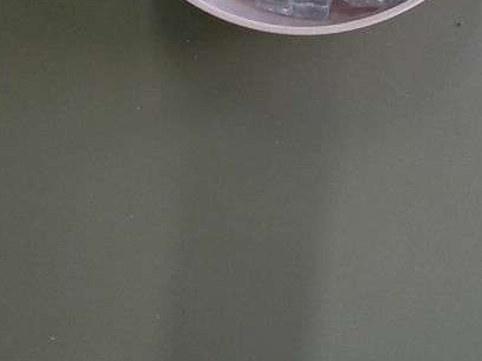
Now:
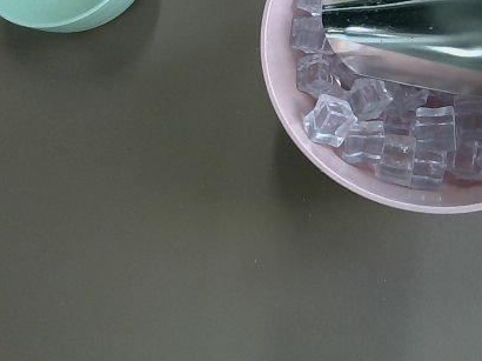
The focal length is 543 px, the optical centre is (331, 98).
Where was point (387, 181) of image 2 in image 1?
[267, 11]
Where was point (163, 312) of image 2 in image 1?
[42, 166]
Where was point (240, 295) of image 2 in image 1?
[123, 145]
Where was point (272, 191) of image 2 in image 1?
[152, 32]
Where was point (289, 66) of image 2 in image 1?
out of view
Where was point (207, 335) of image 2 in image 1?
[90, 187]
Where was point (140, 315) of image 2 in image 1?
[17, 170]
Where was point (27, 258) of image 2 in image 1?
out of view
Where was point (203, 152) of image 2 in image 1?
out of view
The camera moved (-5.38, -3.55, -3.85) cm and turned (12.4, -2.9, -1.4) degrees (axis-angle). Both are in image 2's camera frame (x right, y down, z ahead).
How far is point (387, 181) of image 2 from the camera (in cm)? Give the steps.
Same point in image 1: (267, 11)
Lens distortion: small
With the camera's turn undone = (267, 11) rotated by (-12.4, 2.9, 1.4) degrees = (296, 128)
Shift in x = 296 - 387 = -91 px
Pixels from centre = 296 - 331 = -35 px
Depth = (focal length × move right - pixels from centre × move ahead) / shift = (543 × (-5.38) - (-35) × (-3.85)) / (-91) = (-2921.34 - 134.75) / (-91) = -3056.09 / (-91) = 33.6 cm
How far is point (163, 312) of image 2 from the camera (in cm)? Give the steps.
Same point in image 1: (42, 166)
Lens distortion: small
With the camera's turn undone = (42, 166) rotated by (-12.4, 2.9, 1.4) degrees = (60, 280)
Shift in x = 60 - 163 = -103 px
Pixels from centre = 60 - 331 = -271 px
Depth = (focal length × move right - pixels from centre × move ahead) / shift = (543 × (-5.38) - (-271) × (-3.85)) / (-103) = (-2921.34 - 1043.35) / (-103) = -3964.69 / (-103) = 38.5 cm
